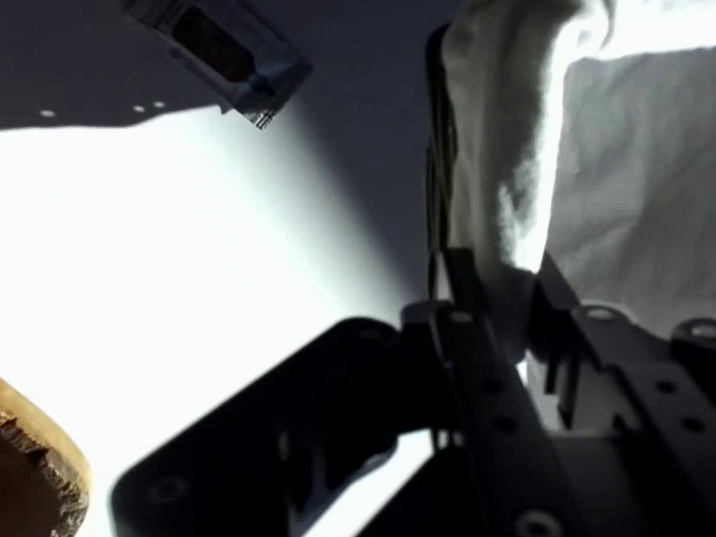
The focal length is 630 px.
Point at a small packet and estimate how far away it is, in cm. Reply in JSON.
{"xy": [224, 46], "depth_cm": 27.7}
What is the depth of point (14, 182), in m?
0.281
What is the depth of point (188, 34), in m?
0.271
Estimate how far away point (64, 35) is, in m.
0.257
